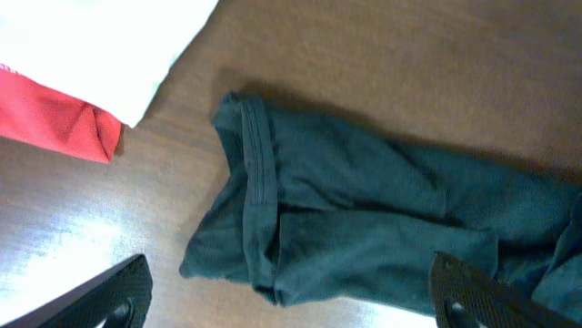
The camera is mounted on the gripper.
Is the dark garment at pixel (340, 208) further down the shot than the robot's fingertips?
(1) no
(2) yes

(1)

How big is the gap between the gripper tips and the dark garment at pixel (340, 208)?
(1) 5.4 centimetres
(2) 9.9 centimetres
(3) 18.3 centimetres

(3)

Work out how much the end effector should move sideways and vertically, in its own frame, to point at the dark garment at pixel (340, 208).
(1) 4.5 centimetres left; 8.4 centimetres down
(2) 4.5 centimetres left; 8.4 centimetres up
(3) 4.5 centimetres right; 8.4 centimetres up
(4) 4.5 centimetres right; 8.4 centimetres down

(4)

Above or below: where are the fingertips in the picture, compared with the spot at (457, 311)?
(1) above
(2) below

(1)

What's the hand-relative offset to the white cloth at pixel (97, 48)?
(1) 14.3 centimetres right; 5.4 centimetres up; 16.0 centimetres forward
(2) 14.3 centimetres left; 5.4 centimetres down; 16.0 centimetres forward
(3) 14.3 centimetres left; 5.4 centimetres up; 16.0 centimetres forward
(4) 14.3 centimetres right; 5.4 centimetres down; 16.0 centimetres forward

(3)

